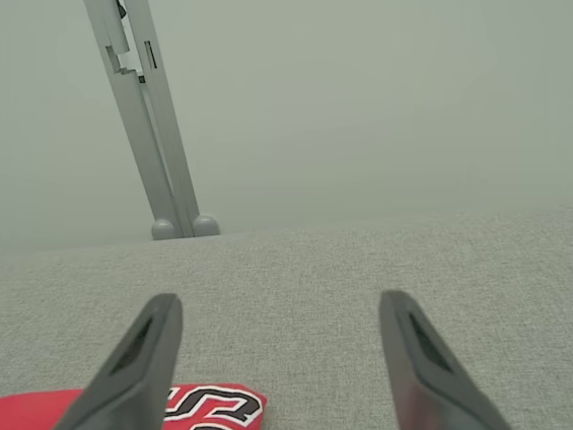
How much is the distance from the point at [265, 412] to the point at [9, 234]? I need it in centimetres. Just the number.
71.4
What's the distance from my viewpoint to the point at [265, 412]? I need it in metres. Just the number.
0.265
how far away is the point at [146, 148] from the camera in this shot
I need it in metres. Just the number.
0.741
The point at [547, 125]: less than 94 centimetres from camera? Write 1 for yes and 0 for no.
1
